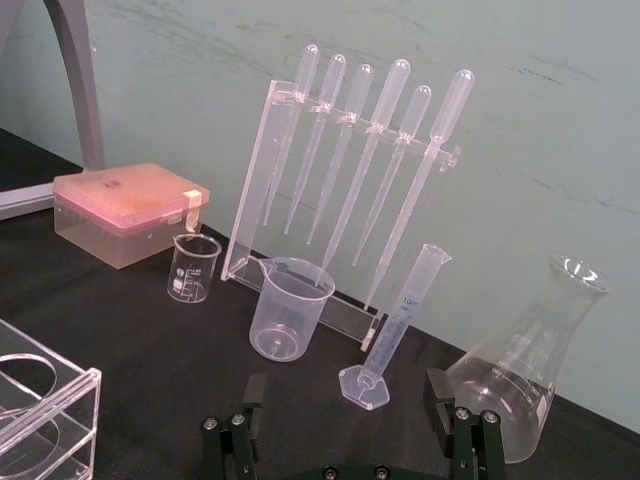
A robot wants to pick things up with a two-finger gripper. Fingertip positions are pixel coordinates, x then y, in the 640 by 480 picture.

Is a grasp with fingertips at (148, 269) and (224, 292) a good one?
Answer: Yes

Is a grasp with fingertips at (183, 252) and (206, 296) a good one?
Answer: Yes

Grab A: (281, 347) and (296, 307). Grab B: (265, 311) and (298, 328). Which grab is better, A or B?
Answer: A

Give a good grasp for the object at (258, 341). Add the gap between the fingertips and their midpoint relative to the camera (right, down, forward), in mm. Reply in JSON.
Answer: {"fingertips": [[245, 301], [319, 339]], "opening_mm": 66, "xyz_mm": [-33, 57, 307]}

